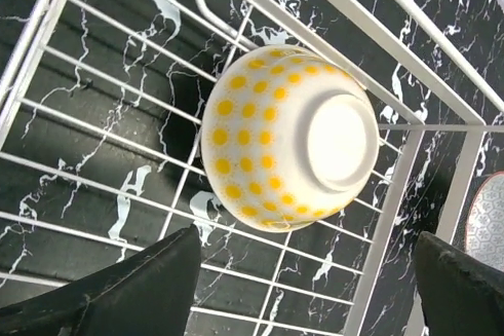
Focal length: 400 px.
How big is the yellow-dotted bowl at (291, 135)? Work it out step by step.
Actual size ≈ 10.5 cm
Edge pixels: (240, 219), (330, 65)
Size in pixels = sqrt((330 - 240)^2 + (219 - 65)^2) = 178 px
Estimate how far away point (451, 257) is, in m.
0.110
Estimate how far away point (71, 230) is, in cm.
23.7
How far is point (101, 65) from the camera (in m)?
0.236
